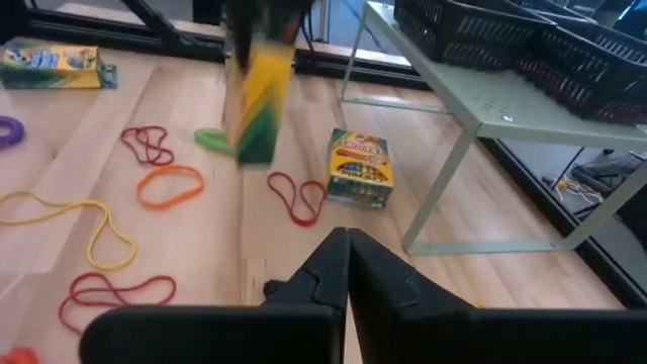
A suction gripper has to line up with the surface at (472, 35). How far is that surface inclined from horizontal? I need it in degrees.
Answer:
79
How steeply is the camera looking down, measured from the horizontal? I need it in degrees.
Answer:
40
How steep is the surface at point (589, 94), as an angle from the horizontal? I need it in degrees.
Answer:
74
